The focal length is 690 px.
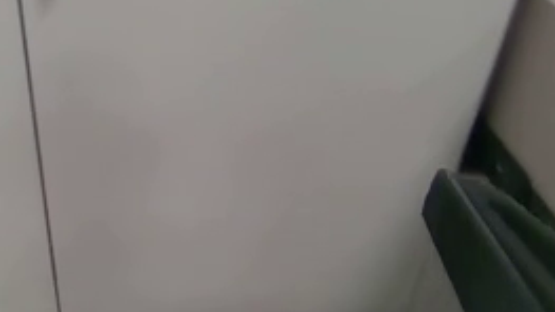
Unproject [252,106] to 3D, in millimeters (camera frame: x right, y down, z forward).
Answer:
(-25, -44, 639)

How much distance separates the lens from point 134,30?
0.570 m

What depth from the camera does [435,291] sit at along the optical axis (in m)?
0.833

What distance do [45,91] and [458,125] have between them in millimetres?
384

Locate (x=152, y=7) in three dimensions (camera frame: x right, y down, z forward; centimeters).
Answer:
(-10.1, -11.9, 56.2)

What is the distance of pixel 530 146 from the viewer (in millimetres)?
653

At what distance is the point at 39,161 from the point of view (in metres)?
0.623

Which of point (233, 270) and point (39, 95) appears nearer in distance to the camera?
point (39, 95)

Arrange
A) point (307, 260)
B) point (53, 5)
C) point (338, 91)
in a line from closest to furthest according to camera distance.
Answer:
point (53, 5) < point (338, 91) < point (307, 260)

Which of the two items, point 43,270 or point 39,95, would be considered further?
point 43,270

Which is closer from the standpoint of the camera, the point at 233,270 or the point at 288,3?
the point at 288,3

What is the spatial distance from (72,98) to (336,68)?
231 mm

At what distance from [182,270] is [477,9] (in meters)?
0.376

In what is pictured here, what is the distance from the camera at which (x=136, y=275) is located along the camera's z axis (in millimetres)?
736

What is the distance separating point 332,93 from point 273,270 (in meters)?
0.225

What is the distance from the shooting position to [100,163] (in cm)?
64.0

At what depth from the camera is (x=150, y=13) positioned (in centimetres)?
56.5

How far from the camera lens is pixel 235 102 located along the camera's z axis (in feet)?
2.072

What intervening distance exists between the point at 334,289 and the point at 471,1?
13.52 inches

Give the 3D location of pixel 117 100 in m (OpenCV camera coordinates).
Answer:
(-0.142, -0.050, 0.605)

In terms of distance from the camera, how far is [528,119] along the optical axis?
0.657m

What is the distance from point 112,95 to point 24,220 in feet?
0.557

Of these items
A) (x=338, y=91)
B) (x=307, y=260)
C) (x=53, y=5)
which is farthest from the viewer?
(x=307, y=260)
